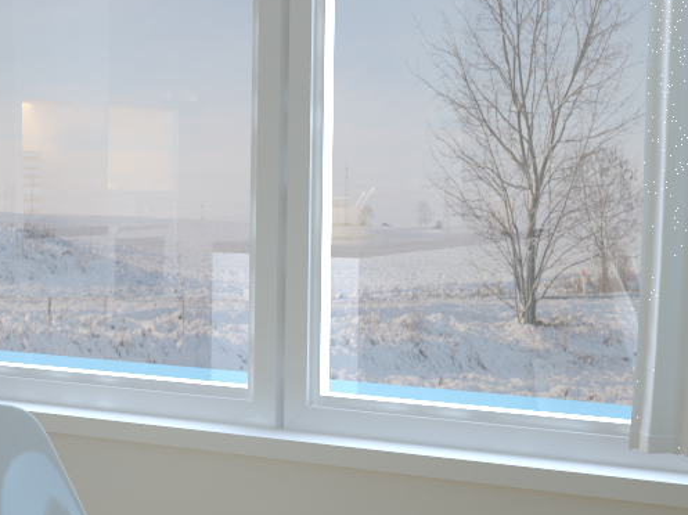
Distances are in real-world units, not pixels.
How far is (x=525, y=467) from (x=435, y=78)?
0.94 m

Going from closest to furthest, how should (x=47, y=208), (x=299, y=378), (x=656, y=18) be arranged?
(x=656, y=18), (x=299, y=378), (x=47, y=208)

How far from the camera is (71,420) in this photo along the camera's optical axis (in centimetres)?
330

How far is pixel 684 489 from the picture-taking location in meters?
2.61

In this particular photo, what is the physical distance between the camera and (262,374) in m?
3.17

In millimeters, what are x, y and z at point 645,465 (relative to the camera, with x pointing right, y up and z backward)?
(674, -464, -2748)

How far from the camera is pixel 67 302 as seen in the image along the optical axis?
3.47 meters

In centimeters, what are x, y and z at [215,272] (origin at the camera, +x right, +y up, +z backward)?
(-34, -4, -325)

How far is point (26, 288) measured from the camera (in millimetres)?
3530

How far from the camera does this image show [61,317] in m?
3.48

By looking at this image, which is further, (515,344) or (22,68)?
(22,68)

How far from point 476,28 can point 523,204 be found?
0.44m

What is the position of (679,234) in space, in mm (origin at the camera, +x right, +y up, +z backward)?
(703, 48, -2555)

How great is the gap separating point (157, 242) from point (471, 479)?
3.58 feet

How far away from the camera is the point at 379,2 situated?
3.01 m

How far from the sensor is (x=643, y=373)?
8.64 feet

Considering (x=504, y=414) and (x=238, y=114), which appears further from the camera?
(x=238, y=114)

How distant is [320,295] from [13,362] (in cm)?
102

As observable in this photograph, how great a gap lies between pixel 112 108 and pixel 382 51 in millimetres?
822

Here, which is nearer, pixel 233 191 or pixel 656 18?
pixel 656 18

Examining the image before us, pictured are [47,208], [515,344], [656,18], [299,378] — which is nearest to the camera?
[656,18]

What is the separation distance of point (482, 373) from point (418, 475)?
29 centimetres

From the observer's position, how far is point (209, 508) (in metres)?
3.18
